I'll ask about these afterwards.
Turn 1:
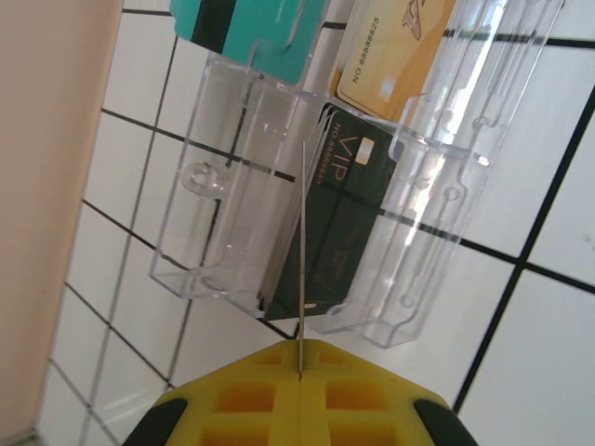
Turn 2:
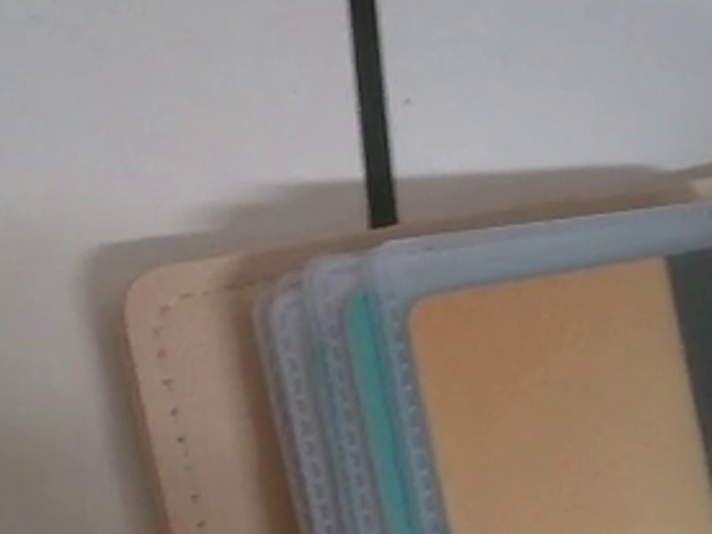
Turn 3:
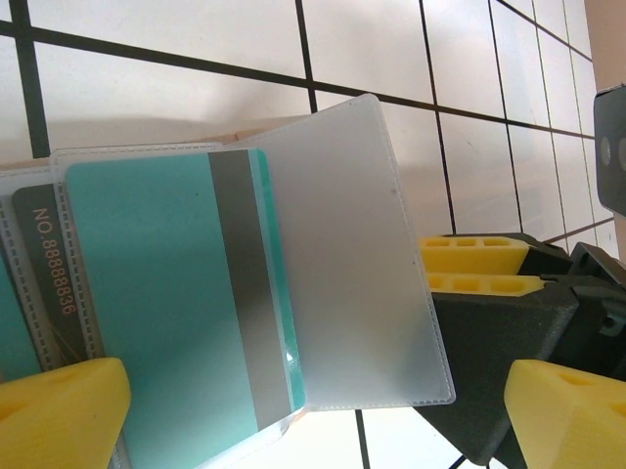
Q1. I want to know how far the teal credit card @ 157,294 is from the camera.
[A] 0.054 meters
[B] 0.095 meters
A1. [B]

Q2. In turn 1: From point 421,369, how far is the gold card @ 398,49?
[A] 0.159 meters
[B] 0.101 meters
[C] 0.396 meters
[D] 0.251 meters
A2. [A]

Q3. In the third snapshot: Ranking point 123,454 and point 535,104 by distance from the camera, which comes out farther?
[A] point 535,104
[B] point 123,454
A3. [A]

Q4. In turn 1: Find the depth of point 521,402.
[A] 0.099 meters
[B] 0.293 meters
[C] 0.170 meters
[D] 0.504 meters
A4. [C]

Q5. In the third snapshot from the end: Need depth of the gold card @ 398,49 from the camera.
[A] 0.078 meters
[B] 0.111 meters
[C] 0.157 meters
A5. [C]

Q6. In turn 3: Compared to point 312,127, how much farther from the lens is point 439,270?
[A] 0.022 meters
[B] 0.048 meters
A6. [B]

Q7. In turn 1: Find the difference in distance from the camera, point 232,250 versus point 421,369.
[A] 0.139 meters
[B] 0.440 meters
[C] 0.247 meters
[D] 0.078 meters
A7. [D]

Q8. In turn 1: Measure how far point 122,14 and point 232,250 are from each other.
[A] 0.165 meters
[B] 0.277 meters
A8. [B]

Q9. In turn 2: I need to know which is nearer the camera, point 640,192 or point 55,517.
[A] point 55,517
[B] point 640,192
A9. [A]

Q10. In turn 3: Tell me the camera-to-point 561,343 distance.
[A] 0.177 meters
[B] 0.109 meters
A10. [B]

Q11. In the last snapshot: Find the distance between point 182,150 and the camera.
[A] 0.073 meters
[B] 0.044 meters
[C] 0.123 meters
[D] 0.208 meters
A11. [C]

